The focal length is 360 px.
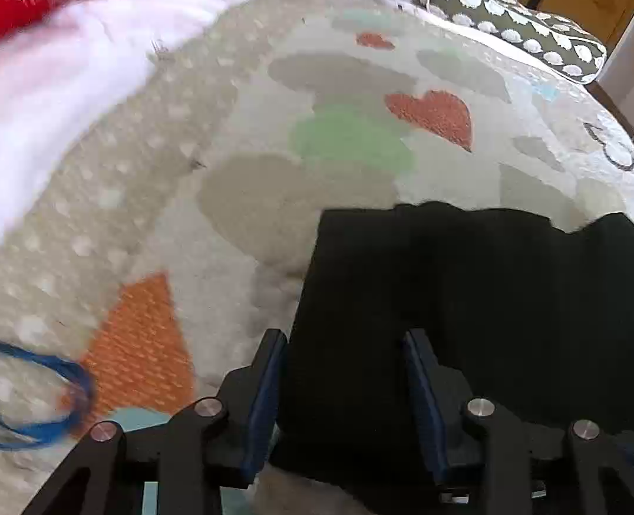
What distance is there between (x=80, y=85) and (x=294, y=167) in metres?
0.237

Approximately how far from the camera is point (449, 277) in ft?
0.534

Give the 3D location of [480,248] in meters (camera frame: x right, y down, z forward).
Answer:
(0.085, -0.004, 0.177)

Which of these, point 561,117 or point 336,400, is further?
point 561,117

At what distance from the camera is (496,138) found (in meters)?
0.313

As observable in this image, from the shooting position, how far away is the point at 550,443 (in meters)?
0.064

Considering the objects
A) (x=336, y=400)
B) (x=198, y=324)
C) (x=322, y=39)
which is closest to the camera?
(x=336, y=400)

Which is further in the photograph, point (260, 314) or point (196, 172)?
point (196, 172)

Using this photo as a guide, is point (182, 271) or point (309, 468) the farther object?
point (182, 271)

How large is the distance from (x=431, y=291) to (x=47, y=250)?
0.213 m

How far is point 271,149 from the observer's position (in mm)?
246

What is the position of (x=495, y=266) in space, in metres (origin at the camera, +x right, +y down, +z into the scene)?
(0.092, 0.005, 0.173)

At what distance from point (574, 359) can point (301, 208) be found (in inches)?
7.17

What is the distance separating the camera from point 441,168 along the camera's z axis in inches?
10.57

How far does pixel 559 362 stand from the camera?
0.150 meters

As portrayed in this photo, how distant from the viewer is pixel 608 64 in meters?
2.015

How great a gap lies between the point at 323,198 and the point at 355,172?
37 mm

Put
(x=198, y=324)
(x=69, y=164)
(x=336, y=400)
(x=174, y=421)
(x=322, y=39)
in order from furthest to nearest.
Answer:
(x=322, y=39) → (x=69, y=164) → (x=198, y=324) → (x=336, y=400) → (x=174, y=421)

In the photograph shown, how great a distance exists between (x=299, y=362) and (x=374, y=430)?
0.122 feet

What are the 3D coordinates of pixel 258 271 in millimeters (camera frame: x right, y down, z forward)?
(-31, 7, 194)

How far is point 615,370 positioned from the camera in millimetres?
151

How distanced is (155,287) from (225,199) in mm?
70

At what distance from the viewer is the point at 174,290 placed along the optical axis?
17.8cm
